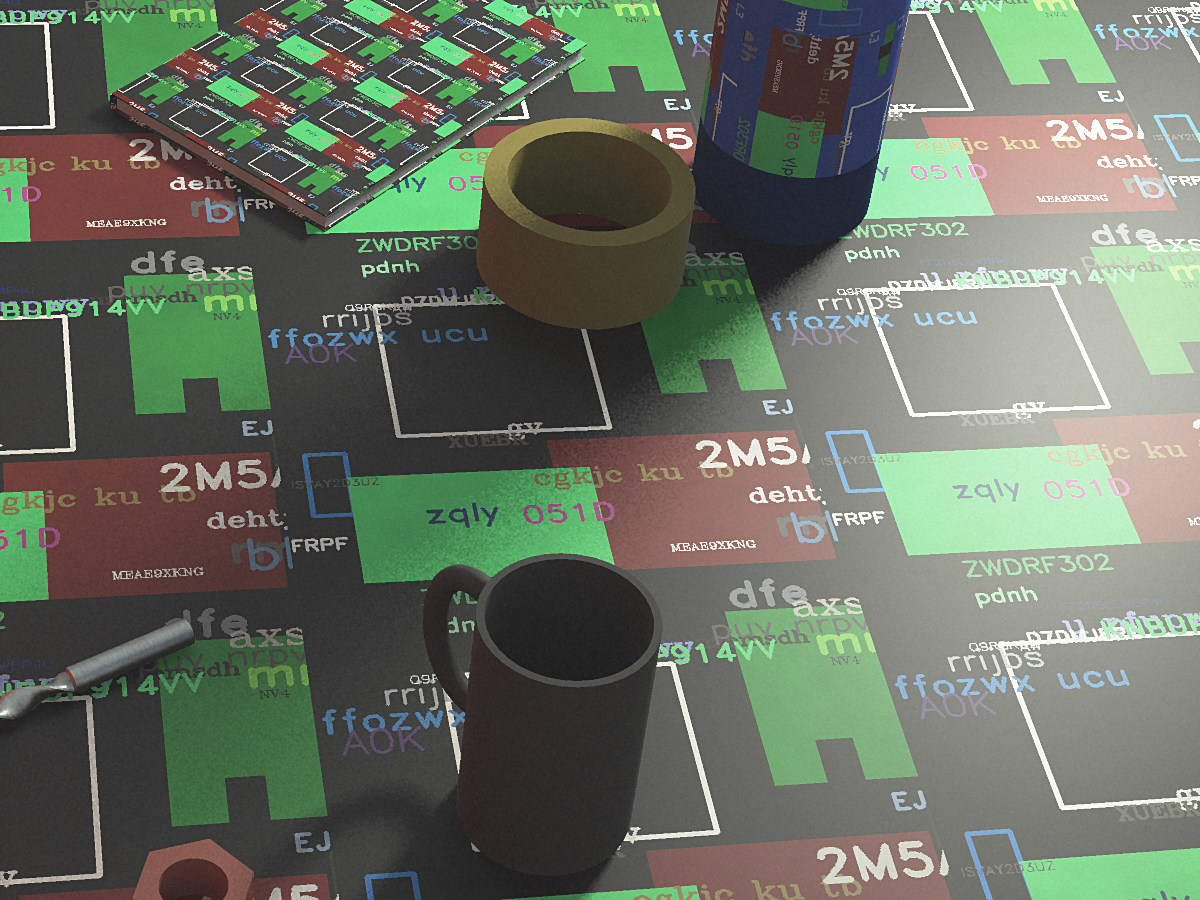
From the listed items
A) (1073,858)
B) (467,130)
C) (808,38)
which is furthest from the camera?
(467,130)

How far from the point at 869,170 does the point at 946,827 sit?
0.38 meters

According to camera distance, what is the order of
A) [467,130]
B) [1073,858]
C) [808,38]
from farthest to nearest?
[467,130] > [808,38] > [1073,858]

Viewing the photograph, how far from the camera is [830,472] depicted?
49.31 inches

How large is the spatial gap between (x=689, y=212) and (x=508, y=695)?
0.36m

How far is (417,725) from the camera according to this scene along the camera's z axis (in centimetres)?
111.7

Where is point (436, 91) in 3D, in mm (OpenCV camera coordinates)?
(-81, -177, 1418)

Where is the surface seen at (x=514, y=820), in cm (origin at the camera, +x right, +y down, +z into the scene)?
(-3.1, 13.6, 105.1)

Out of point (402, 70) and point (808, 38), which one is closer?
point (808, 38)

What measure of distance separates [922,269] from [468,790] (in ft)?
1.38

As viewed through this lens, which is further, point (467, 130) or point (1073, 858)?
point (467, 130)

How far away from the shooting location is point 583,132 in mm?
1341

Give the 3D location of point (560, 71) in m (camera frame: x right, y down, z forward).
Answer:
(-0.020, -0.192, 1.457)

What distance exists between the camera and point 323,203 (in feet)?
4.40

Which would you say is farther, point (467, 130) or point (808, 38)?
point (467, 130)

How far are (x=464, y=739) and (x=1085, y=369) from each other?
407 mm

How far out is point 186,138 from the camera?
1374mm

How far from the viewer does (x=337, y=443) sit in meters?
1.23

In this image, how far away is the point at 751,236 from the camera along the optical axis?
4.499 feet

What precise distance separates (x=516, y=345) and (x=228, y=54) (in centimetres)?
24.5

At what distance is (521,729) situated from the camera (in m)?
1.02

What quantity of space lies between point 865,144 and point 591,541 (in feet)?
0.87

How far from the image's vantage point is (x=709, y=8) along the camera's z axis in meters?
1.52
